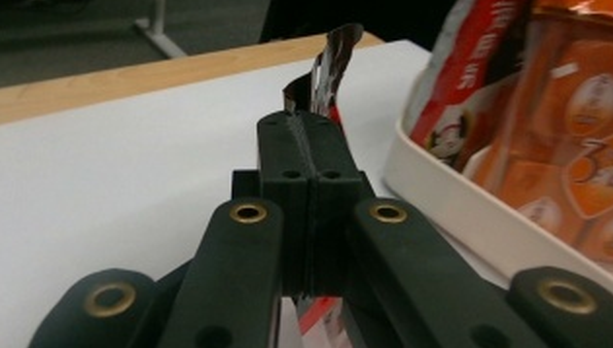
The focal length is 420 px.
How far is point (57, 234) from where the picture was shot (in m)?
0.223

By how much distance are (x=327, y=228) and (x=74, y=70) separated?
166.0cm

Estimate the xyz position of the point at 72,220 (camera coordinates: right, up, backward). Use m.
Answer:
(-0.135, -0.027, -0.232)

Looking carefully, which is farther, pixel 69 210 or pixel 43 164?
pixel 43 164

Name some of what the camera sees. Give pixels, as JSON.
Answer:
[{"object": "packet", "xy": [331, 53]}]

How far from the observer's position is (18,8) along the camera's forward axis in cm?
168.5

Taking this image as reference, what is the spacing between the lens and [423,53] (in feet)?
1.877

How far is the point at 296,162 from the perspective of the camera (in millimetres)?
90

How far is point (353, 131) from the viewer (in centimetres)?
38.3

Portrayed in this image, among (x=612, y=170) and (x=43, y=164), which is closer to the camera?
(x=43, y=164)

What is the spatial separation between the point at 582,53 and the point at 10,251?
1.070ft

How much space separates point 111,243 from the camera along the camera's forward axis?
229 mm

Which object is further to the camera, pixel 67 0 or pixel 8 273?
pixel 67 0

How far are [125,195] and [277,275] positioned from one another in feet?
0.731

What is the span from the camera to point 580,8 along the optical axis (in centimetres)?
23.3

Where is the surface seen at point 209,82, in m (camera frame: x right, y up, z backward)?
(-0.091, 0.085, -0.384)

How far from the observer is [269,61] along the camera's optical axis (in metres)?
0.465

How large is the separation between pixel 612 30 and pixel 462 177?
0.110m
